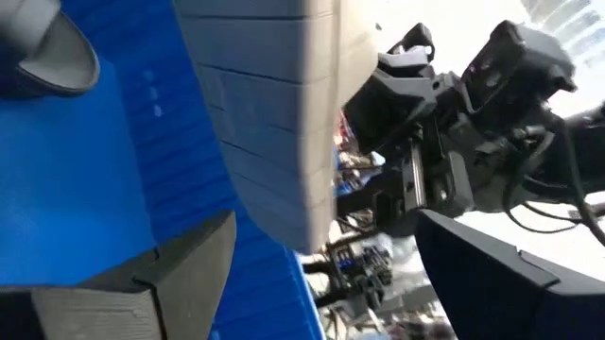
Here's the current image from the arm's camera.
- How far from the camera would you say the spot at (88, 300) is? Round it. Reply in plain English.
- It's 0.04 metres away.
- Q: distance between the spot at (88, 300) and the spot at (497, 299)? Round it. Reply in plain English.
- Best guess: 0.08 metres.
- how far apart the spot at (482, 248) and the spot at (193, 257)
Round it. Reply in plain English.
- Straight line: 0.07 metres.
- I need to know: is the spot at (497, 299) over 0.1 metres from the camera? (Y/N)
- N.
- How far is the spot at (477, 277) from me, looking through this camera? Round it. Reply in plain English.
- 0.07 metres from the camera.
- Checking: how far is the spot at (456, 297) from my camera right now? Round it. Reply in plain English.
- Around 0.08 metres.
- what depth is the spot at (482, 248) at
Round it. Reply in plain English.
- Maybe 0.07 metres.
